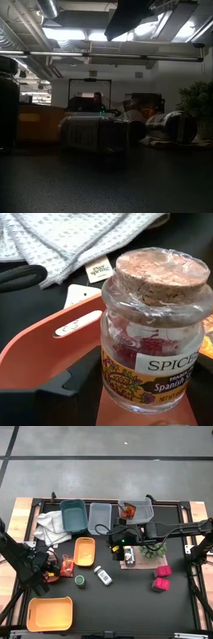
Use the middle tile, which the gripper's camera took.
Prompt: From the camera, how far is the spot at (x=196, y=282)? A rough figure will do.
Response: 6 centimetres

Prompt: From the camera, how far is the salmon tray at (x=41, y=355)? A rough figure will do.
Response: 13 centimetres

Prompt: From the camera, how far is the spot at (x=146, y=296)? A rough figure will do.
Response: 6 centimetres

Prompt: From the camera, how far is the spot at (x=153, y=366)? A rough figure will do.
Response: 7 centimetres

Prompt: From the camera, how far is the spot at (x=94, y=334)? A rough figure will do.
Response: 15 centimetres

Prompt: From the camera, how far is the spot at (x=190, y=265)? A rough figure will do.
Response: 7 centimetres

